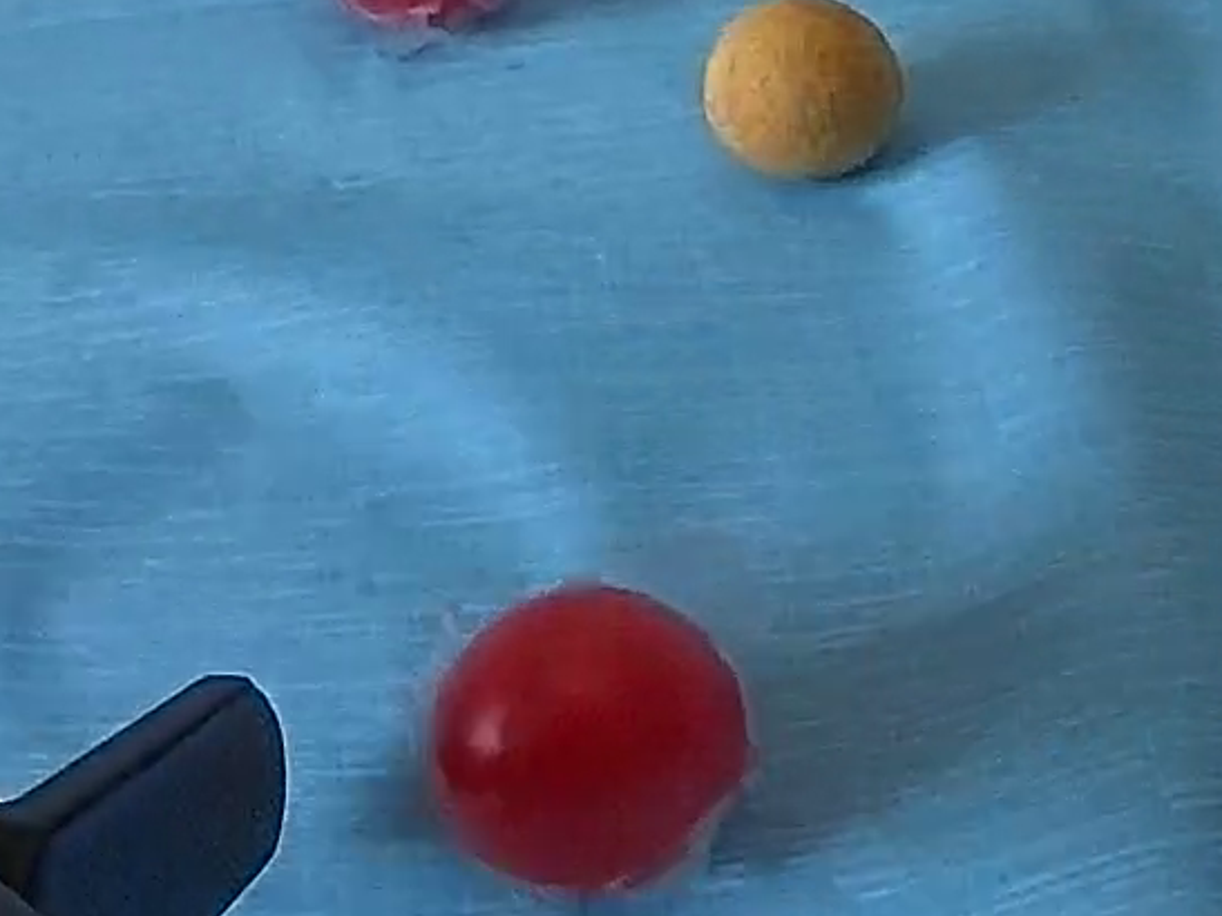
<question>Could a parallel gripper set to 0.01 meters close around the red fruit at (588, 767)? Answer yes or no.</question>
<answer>No.</answer>
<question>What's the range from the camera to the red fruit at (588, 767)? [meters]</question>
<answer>0.136 meters.</answer>
